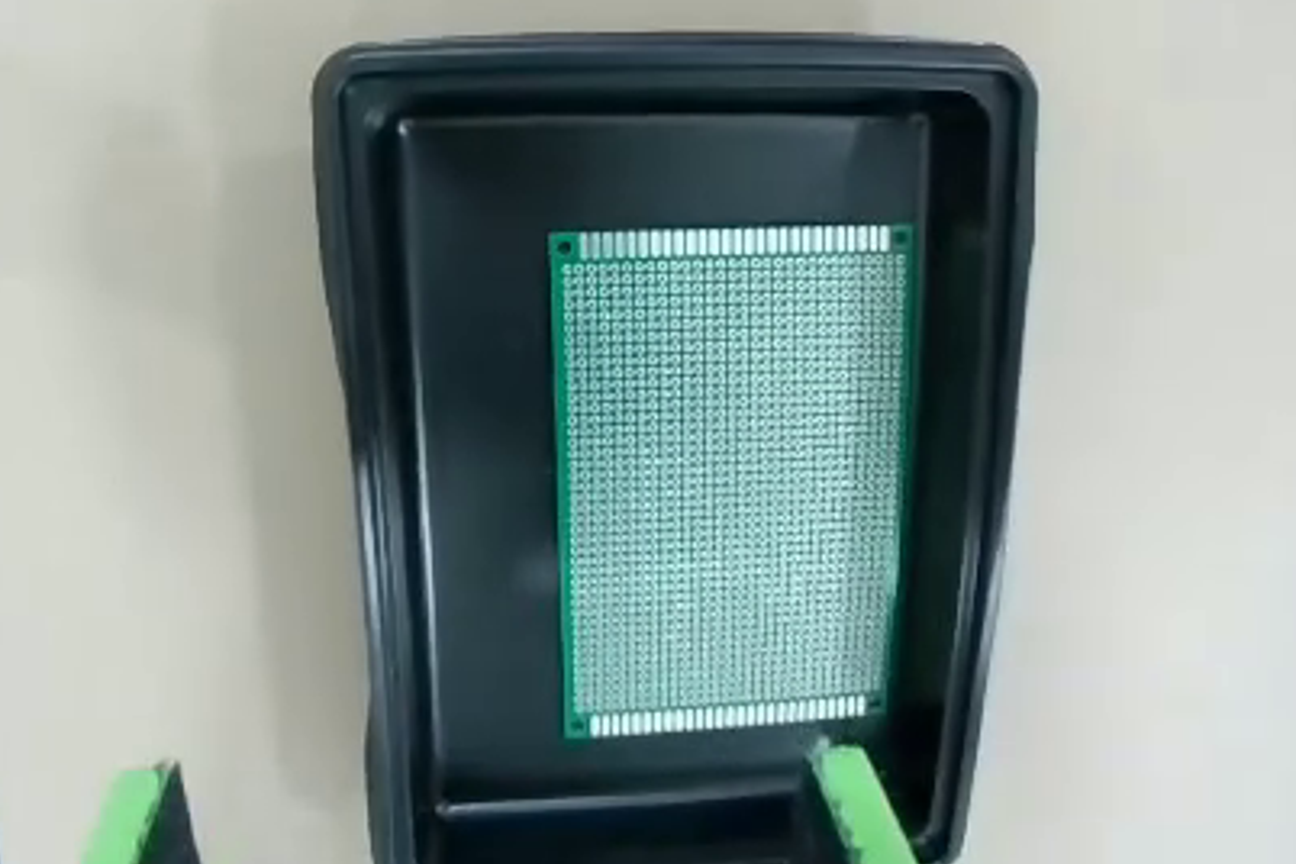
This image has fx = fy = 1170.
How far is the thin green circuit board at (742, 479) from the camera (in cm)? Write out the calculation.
Physical size: about 7.9 cm
Opposite edges: (559, 485), (904, 475)
Size in pixels = sqrt((904 - 559)^2 + (485 - 475)^2) = 345 px
Distance from the camera = focal length * physical size / size in pixels = 1170 * 7.9 / 345 = 26.8 cm
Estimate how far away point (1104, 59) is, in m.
0.23
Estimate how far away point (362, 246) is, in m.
0.21
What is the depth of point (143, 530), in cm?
25.4
